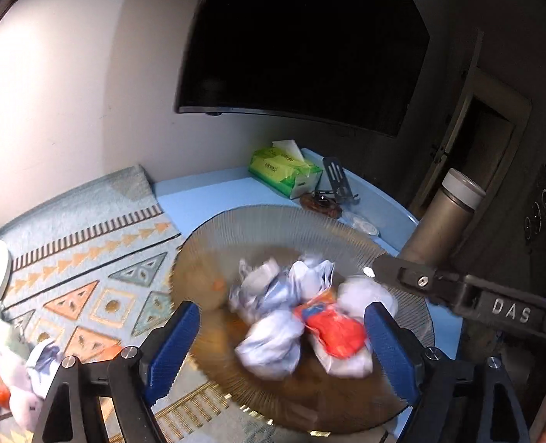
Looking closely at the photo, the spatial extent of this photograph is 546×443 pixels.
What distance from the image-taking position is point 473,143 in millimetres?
1407

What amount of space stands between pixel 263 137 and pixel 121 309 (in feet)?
1.541

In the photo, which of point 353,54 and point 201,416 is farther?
point 353,54

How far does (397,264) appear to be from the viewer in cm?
13.5

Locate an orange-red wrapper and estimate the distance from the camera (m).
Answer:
(335, 330), 0.177 m

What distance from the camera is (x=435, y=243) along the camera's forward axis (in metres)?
0.293

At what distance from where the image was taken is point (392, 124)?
2.581 ft

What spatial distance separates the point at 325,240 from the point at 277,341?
0.180 meters

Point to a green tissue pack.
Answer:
(284, 169)

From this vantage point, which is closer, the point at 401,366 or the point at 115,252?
the point at 401,366

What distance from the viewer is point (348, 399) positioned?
0.525 ft

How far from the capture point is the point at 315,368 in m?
0.203

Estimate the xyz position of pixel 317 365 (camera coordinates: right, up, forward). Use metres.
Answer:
(0.045, -0.146, 0.206)

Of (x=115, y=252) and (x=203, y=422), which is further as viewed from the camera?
(x=115, y=252)

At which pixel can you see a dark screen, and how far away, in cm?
(305, 51), 34.1 cm

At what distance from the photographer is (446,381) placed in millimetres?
47

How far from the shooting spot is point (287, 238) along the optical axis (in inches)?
12.54

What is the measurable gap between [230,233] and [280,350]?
0.146 m

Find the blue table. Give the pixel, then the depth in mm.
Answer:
[205,190], 438 mm

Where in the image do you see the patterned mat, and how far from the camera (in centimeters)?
[100, 259], 24.6 centimeters

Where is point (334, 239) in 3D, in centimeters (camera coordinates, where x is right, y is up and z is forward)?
(8.5, -2.4, 32.0)

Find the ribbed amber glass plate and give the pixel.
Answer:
[267, 221]

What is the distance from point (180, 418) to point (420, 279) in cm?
21.4
